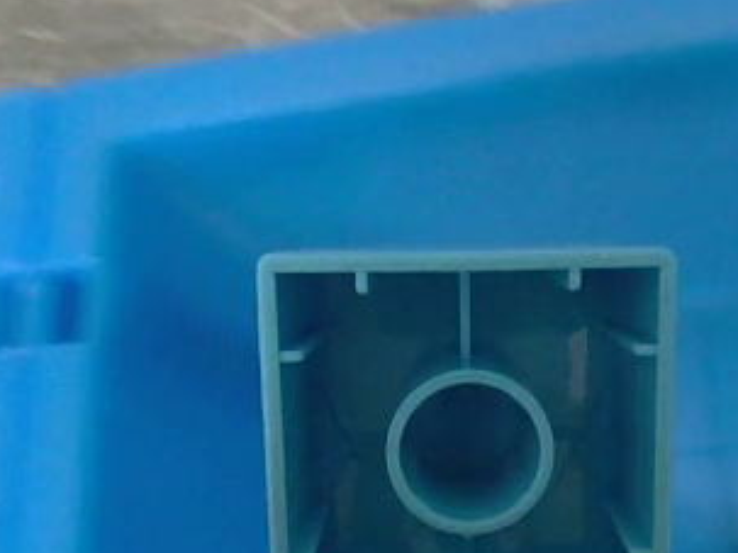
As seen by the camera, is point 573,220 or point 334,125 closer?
point 334,125

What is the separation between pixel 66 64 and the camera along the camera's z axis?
0.31 metres

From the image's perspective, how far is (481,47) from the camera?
13.0 cm

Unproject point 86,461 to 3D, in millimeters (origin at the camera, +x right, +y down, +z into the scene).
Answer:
(-38, 25, 131)

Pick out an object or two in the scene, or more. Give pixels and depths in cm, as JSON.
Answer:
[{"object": "light blue brick", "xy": [468, 459], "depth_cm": 8.2}]

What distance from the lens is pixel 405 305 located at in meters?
0.08

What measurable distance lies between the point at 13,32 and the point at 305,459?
28.1cm

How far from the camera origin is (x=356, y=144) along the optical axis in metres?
0.14

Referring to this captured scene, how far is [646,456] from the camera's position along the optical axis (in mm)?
69

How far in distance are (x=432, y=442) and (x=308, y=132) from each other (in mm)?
70

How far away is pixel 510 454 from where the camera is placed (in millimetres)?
80

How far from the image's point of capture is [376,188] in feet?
0.50

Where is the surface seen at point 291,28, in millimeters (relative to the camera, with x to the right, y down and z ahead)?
(-22, -73, 285)

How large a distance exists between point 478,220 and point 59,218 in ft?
0.22

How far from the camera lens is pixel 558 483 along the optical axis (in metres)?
0.08

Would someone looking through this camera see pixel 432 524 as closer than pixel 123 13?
Yes

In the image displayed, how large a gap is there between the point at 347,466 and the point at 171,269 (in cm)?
8.1

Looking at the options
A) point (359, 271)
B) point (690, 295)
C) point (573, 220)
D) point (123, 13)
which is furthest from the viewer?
point (123, 13)
